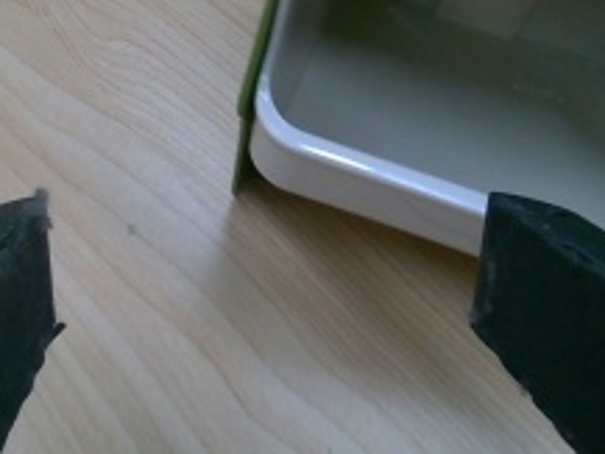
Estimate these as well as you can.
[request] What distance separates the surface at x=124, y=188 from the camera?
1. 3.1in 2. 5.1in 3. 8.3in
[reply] 3. 8.3in
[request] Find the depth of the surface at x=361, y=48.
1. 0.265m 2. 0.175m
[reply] 1. 0.265m
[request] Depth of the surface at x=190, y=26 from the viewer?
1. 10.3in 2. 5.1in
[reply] 1. 10.3in
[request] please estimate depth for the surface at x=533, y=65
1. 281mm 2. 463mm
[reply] 1. 281mm
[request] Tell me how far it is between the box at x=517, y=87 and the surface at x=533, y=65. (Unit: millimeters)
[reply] 19mm.
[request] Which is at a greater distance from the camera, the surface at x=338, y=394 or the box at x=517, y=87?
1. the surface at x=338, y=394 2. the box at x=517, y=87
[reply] 2. the box at x=517, y=87
